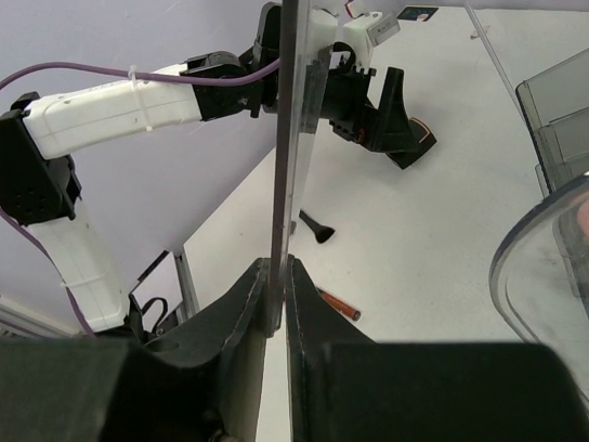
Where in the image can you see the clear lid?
(287,116)

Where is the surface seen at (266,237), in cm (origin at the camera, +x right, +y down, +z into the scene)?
(-4.8, 2.9, 73.5)

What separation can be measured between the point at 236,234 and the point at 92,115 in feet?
1.326

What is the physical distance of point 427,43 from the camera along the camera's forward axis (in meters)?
0.743

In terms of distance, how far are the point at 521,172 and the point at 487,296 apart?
152 mm

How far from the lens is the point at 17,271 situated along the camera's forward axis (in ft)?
2.833

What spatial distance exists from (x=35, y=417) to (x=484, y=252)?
0.465 m

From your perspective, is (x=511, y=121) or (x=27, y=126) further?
(x=511, y=121)

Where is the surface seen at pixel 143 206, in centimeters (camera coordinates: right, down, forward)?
(-32.2, -3.1, 90.4)

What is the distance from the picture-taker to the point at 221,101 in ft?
1.533

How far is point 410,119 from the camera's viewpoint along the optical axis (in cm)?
61.9

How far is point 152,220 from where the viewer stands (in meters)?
0.925

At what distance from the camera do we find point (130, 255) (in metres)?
0.945

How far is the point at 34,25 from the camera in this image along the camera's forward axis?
0.692 meters

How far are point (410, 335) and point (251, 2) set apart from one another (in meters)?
0.671

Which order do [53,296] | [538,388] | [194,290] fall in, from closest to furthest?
[538,388] → [194,290] → [53,296]

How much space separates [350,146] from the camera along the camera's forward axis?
2.369ft

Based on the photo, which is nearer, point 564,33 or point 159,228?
point 564,33
